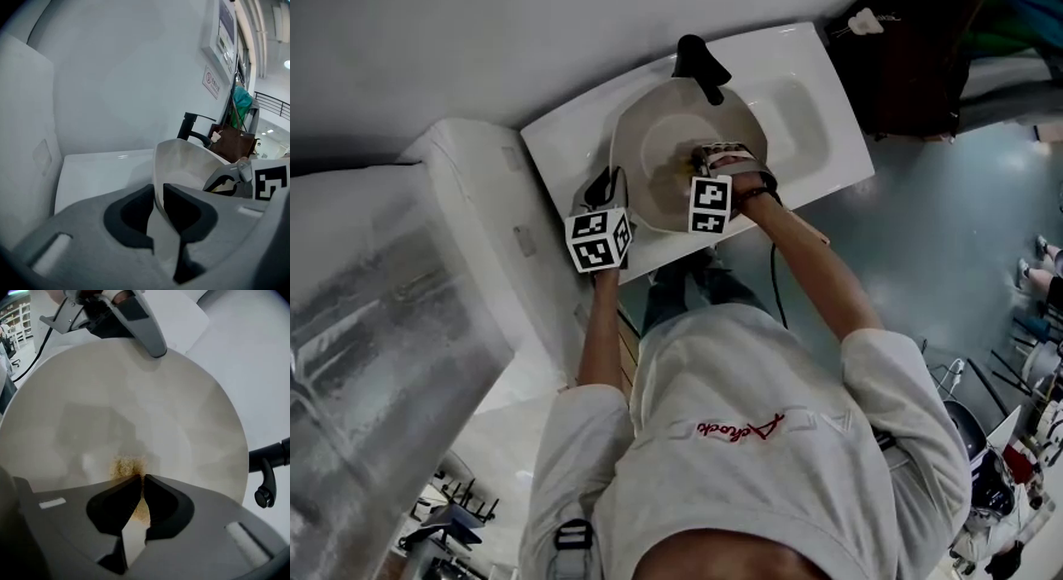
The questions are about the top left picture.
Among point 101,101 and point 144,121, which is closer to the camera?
point 101,101

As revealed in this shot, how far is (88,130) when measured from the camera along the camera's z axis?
0.729ft

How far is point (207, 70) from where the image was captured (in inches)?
11.73

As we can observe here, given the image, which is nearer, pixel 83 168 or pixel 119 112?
pixel 83 168

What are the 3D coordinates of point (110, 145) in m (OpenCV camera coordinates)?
(-0.114, 0.003, 0.276)

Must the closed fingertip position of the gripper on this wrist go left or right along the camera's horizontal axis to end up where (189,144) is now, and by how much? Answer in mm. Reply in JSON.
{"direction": "right", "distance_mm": 110}

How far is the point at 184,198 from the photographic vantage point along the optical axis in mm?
64

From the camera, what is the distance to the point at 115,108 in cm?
23.3

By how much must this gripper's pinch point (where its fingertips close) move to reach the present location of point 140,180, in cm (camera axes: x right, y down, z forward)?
(-3.7, 3.1, 8.4)

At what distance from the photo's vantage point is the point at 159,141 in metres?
0.367

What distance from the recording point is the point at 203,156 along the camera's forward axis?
231mm

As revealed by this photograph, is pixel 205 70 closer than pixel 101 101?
No

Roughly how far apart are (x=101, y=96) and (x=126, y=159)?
0.184m

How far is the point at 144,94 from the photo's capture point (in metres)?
0.250

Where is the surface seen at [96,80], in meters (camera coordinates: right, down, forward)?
(-0.129, -0.159, 0.175)

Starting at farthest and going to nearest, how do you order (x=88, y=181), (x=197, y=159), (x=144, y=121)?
(x=144, y=121) → (x=197, y=159) → (x=88, y=181)

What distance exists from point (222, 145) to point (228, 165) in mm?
504

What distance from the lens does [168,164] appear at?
0.219 meters

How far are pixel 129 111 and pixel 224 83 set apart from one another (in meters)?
0.754

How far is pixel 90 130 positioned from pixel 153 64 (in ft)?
0.899

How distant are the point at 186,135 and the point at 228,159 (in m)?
0.464

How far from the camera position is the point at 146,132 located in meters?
0.318

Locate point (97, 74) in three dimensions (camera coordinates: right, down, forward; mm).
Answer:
(-126, -172, 168)

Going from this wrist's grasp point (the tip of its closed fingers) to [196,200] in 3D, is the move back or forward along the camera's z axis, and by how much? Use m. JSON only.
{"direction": "back", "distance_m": 0.050}

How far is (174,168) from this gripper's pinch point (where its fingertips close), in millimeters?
142

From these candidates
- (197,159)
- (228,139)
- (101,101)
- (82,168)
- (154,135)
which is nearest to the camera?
(82,168)
